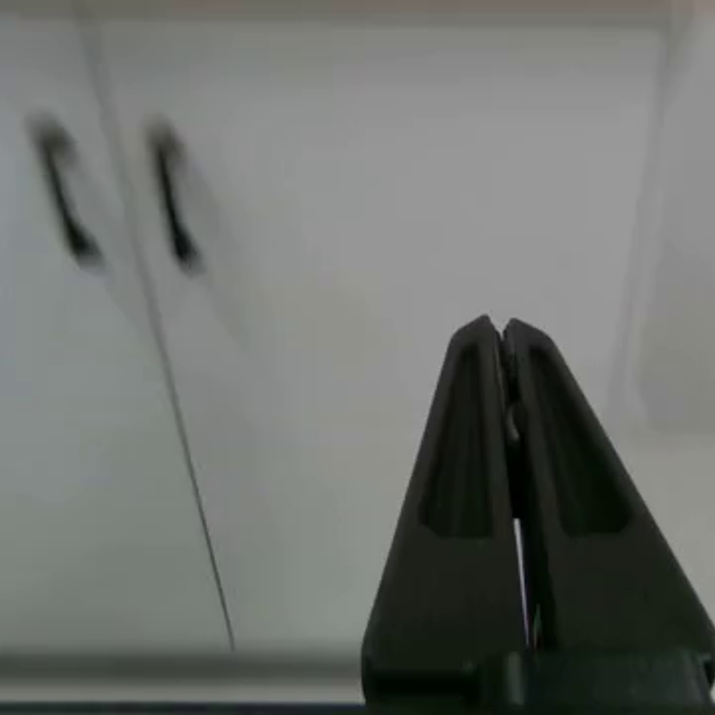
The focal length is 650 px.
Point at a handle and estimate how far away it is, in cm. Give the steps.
Location: (167, 147)
Edges: (162, 123), (187, 270)
Size in the image = √((187 − 162)² + (270 − 123)²) = 149 px
Real size ≈ 10.6 cm
Distance = focal length × real size ÷ size in the image = 650 × 10.6 ÷ 149 = 46.2 cm
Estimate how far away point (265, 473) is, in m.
0.592
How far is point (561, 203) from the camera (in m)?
0.475
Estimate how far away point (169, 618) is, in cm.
67.7
